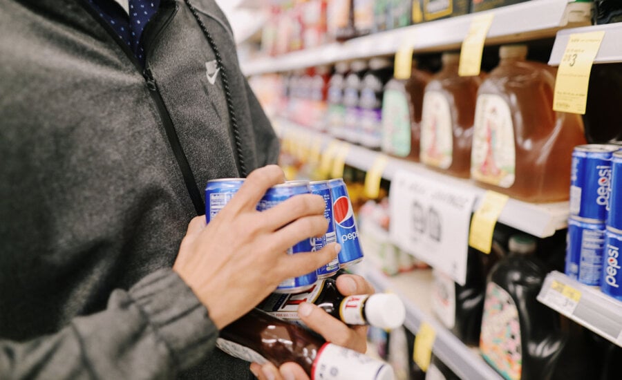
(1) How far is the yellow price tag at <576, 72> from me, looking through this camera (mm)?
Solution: 663 mm, roughly.
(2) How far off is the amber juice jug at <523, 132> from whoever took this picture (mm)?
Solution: That's 839 mm.
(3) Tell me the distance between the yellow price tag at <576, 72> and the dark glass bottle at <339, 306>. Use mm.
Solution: Best guess: 398 mm.
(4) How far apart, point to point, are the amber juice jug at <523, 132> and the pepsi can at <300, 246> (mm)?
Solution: approx 474 mm
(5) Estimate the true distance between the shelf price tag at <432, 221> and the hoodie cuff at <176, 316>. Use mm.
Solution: It's about 587 mm.
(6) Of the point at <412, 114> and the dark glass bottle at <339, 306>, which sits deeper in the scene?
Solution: The point at <412, 114>, I'd say.
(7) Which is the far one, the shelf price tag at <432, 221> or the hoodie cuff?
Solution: the shelf price tag
